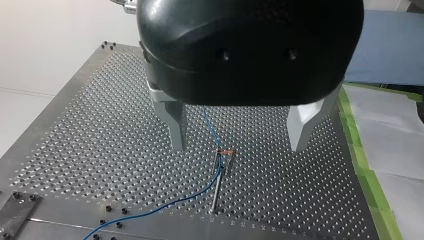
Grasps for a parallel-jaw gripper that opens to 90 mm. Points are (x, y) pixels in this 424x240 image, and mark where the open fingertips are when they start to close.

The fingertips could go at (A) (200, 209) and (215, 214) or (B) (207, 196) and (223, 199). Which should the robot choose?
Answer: B

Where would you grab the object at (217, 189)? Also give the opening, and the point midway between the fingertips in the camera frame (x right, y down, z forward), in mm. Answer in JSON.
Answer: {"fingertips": [[208, 194], [223, 198]], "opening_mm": 29, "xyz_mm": [1, 130, 588]}

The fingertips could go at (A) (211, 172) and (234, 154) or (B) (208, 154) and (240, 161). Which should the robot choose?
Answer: B

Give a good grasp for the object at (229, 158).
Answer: [[211, 166], [236, 168]]

